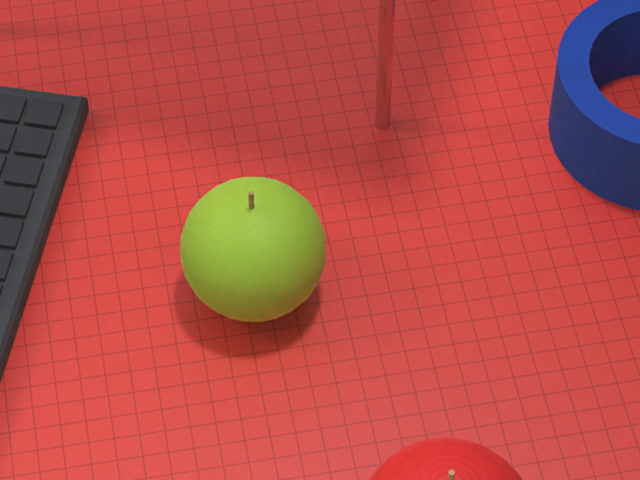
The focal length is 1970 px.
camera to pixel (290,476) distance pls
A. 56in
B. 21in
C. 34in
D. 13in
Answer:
C. 34in
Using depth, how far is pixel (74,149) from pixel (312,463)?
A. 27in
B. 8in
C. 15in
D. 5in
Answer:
B. 8in
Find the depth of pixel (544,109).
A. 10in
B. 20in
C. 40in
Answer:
C. 40in
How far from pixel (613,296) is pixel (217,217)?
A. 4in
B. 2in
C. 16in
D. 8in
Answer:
D. 8in
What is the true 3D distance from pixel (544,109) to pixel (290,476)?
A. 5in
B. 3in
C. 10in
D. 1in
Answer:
C. 10in
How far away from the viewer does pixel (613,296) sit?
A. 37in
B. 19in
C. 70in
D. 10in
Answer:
A. 37in
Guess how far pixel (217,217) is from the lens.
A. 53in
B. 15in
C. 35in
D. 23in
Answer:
C. 35in
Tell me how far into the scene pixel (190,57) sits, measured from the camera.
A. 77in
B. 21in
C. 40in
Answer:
C. 40in
